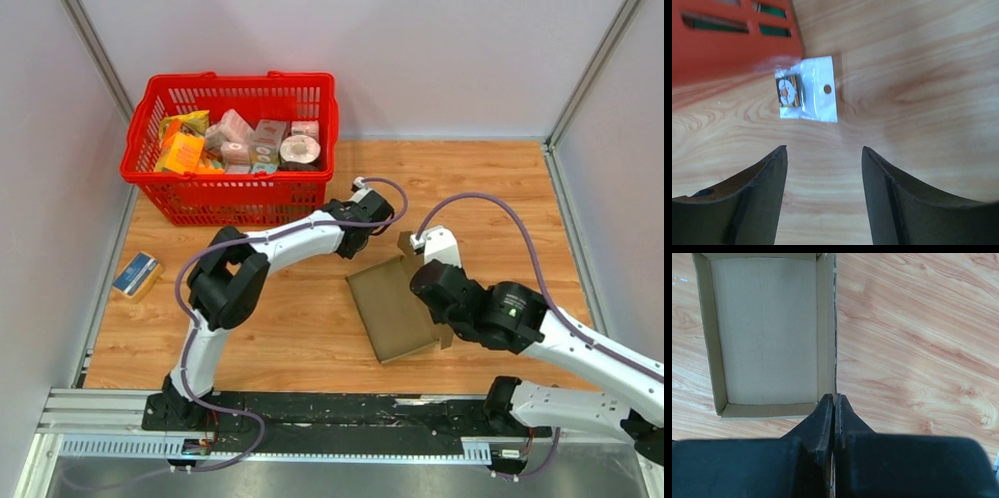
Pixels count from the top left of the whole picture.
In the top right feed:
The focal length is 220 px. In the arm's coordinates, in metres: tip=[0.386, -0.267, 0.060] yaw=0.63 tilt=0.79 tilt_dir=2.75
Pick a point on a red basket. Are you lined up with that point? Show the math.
Red basket: pixel (682, 45)
Going straight down, the gripper lands at: (848, 133)
Error right in the picture: about -0.026 m
Error up in the picture: about 0.061 m
Picture right, in the arm's axes = (cos(yaw), sin(yaw)) = (cos(0.63), sin(0.63)) = (0.808, 0.589)
Picture up, in the arm's axes = (-sin(yaw), cos(yaw)) = (-0.589, 0.808)
Move = error right * picture right + error up * picture up = -0.026 * (0.808, 0.589) + 0.061 * (-0.589, 0.808) = (-0.057, 0.034) m
New position = tip + move = (0.386, -0.267) + (-0.057, 0.034) = (0.329, -0.233) m
Distance to move = sqrt((-0.057)^2 + 0.034^2) = 0.066 m
Lined up (within 0.02 m)? 0.066 >= 0.02, so no
